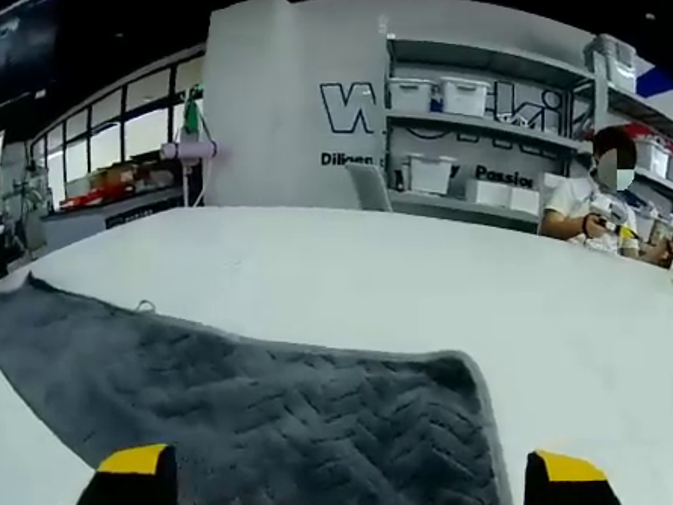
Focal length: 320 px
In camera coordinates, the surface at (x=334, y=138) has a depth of 8.4 feet.
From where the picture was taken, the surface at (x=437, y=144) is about 7.7 feet away.
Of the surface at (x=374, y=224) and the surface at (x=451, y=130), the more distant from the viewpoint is the surface at (x=451, y=130).
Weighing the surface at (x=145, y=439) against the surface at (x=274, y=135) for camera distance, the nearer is the surface at (x=145, y=439).
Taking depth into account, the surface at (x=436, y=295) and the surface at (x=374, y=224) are 1.5 feet apart.
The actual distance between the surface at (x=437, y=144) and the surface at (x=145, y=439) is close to 8.5 feet.
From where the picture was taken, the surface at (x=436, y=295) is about 1.3 feet away.
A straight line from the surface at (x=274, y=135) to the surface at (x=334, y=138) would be 1.7 feet long.
